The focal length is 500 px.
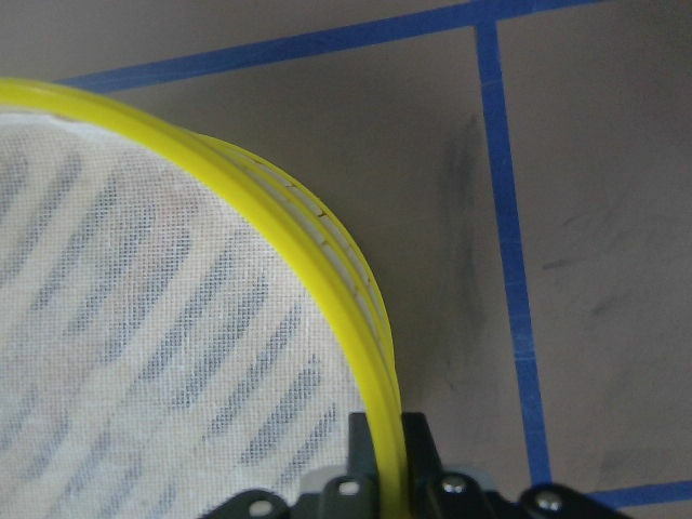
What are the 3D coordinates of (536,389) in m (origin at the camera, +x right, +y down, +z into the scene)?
(0.089, 0.064, 0.240)

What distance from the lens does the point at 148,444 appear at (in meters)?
0.161

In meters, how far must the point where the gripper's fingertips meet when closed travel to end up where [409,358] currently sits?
0.084

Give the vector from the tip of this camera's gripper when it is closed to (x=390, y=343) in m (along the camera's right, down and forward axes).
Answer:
(0.006, -0.021, 0.065)

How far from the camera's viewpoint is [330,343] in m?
0.150

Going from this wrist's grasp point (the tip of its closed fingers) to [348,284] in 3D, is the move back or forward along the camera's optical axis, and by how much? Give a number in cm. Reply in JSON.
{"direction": "back", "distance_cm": 3.1}

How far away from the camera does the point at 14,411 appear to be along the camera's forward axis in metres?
0.163

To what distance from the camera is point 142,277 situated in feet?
0.504

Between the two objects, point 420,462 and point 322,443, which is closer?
point 420,462

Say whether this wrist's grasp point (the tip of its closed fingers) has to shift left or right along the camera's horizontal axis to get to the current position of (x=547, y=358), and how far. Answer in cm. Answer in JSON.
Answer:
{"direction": "right", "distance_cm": 8.2}

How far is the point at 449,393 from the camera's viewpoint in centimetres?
24.2

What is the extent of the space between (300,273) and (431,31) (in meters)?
0.155

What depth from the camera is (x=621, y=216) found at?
0.229 meters

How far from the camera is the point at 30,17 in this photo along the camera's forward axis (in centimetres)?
23.3

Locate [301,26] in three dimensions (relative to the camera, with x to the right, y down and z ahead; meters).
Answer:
(-0.023, -0.104, 0.227)

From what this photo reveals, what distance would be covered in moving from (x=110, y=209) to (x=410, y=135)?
133mm

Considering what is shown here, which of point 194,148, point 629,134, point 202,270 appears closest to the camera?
point 194,148

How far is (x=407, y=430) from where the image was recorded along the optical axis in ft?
0.466

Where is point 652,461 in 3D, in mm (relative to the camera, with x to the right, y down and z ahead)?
(145, 99, 241)

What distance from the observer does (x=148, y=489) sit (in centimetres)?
16.3

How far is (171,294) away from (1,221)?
0.058m

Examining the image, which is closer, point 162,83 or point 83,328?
point 83,328

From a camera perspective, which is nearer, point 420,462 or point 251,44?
point 420,462

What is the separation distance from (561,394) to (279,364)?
0.153m

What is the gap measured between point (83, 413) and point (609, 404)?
0.225 meters

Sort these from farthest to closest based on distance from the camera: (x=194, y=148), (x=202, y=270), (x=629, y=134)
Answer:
(x=629, y=134)
(x=202, y=270)
(x=194, y=148)

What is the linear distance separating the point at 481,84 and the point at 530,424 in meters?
0.162
